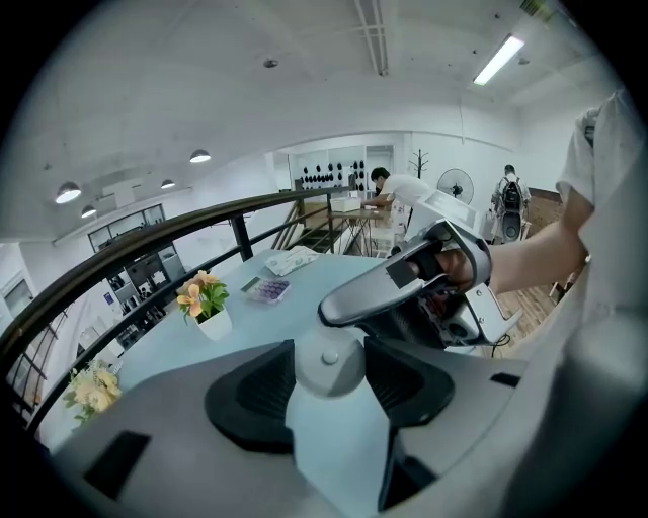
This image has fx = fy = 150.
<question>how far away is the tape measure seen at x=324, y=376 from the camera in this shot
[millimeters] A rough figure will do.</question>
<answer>83 millimetres</answer>
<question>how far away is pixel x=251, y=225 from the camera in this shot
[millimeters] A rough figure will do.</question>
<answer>2478 millimetres</answer>
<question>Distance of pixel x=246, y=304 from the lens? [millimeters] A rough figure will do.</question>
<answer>390 millimetres</answer>
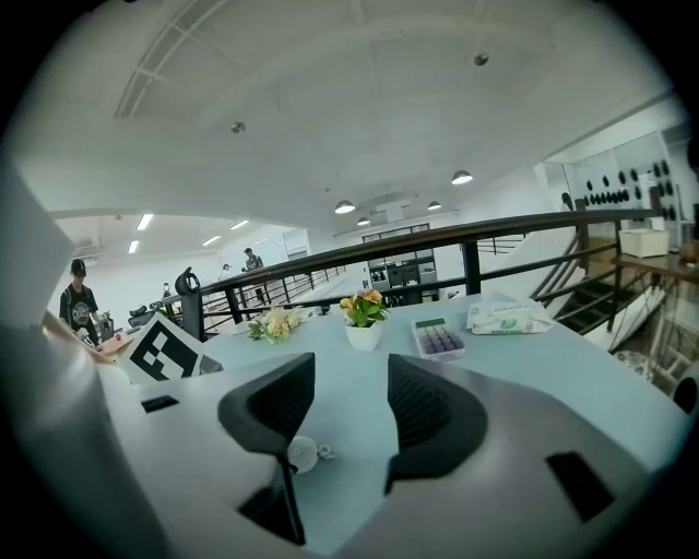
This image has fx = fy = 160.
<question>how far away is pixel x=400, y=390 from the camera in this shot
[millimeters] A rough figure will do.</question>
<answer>82 millimetres</answer>
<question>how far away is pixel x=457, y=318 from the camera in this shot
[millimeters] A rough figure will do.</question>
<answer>404 millimetres</answer>
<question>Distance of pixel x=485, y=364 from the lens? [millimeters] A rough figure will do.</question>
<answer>223 millimetres</answer>
